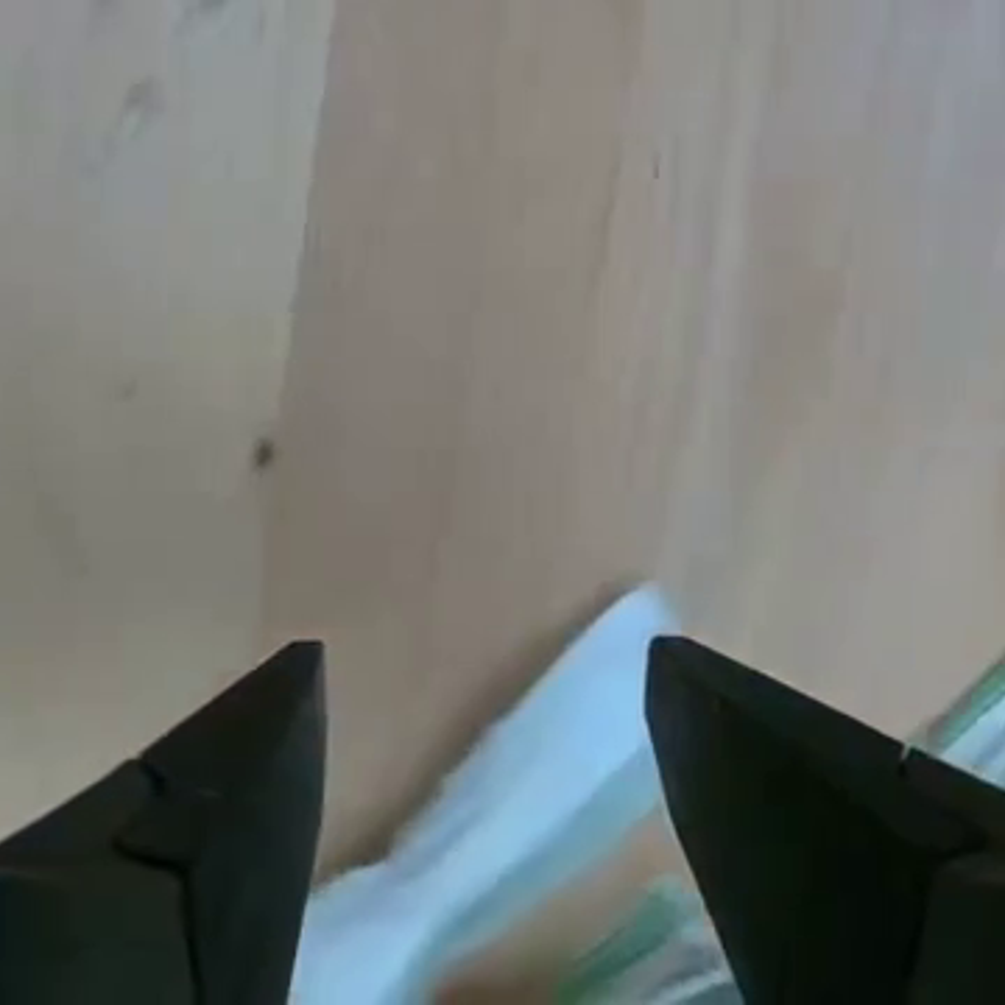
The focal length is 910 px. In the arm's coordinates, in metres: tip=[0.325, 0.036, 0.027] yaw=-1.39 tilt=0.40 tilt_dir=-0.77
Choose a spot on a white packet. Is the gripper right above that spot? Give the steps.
White packet: at (517, 810)
Where the gripper would land: (396, 612)
Gap right in the picture ≈ 0.019 m
Gap up in the picture ≈ -0.034 m
Picture right, in the arm's axes = (cos(yaw), sin(yaw)) = (cos(-1.39), sin(-1.39)) = (0.180, -0.984)
Picture up, in the arm's axes = (-sin(yaw), cos(yaw)) = (0.984, 0.180)
Move = gap right × picture right + gap up × picture up = 0.019 × (0.180, -0.984) + (-0.034) × (0.984, 0.180) = (-0.030, -0.025) m
Goal = tip + move = (0.325, 0.036) + (-0.030, -0.025) = (0.295, 0.011) m
Length of the move = √((-0.030)² + (-0.025)²) = 0.039 m
Lined up (within 0.02 m)? 0.039 ≥ 0.02, so no
